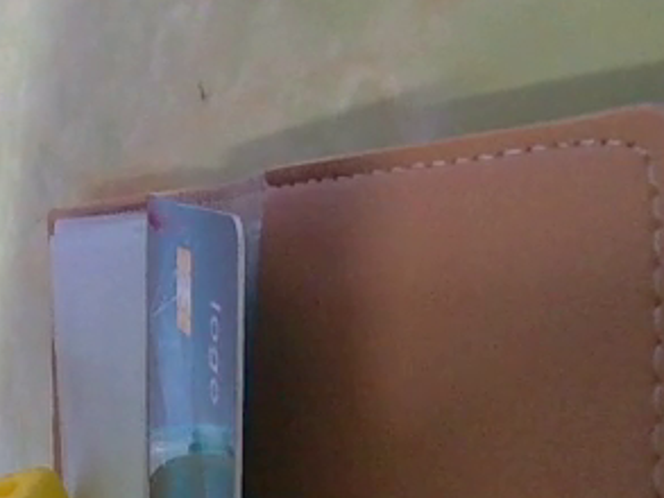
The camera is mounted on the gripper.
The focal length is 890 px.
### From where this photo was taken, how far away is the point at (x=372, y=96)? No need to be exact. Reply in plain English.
Looks like 113 millimeters.

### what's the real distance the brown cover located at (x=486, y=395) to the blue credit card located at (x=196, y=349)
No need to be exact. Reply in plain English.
Roughly 43 millimeters.

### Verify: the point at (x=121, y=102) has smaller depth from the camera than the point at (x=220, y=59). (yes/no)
no

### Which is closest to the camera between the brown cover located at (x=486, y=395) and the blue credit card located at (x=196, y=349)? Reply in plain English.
The closer one is the brown cover.

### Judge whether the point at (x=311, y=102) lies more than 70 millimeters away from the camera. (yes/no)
yes

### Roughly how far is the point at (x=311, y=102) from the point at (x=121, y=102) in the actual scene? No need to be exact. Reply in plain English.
Roughly 77 millimeters.

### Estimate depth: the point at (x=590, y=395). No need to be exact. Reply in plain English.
I'd estimate 76 millimeters.

